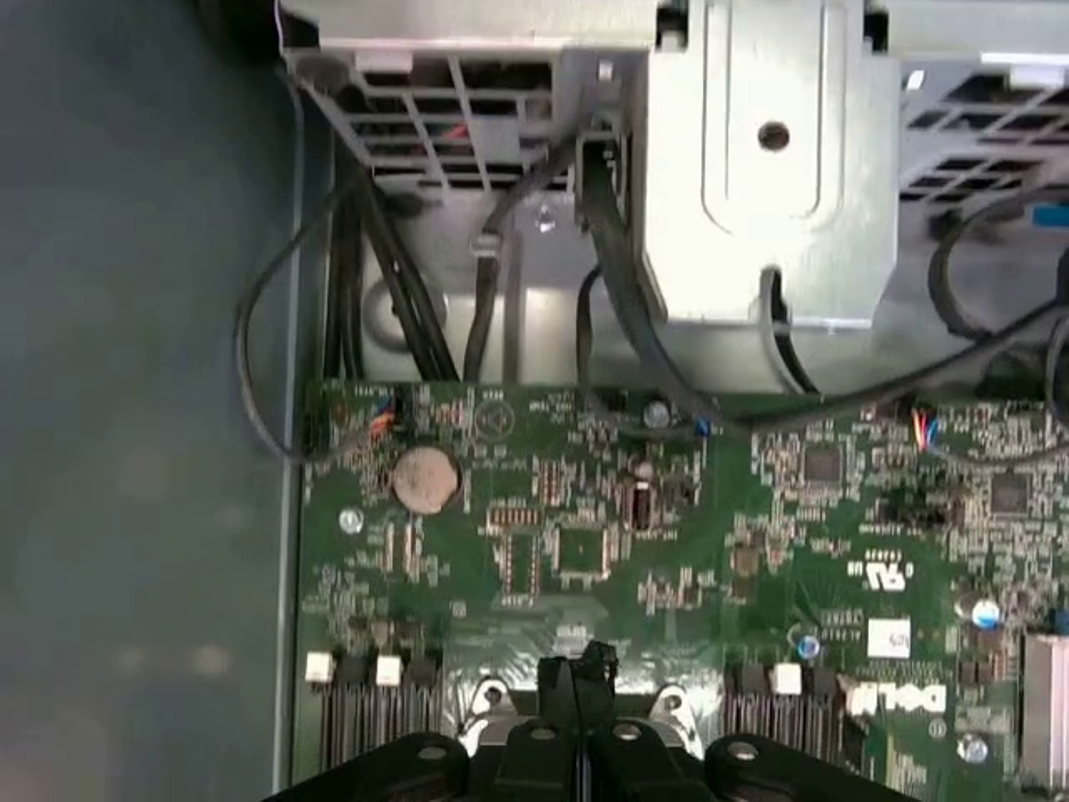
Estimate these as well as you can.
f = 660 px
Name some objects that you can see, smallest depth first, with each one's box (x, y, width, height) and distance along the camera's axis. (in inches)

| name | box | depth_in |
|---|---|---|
| black cable | [758, 267, 60, 127] | 5.0 |
| silver metal bracket | [633, 0, 267, 327] | 5.0 |
| black cable | [581, 154, 485, 280] | 5.5 |
| black cable | [463, 137, 113, 246] | 7.0 |
| black cable | [929, 189, 138, 152] | 7.6 |
| black memory slot | [342, 687, 17, 73] | 8.0 |
| silver metal bracket | [648, 685, 57, 75] | 8.0 |
| black memory slot | [332, 687, 17, 80] | 8.0 |
| green circuit board | [294, 383, 775, 417] | 8.1 |
| black cable | [352, 164, 106, 217] | 8.7 |
| black cable | [321, 200, 28, 178] | 8.7 |
| black cable | [337, 199, 29, 182] | 8.8 |

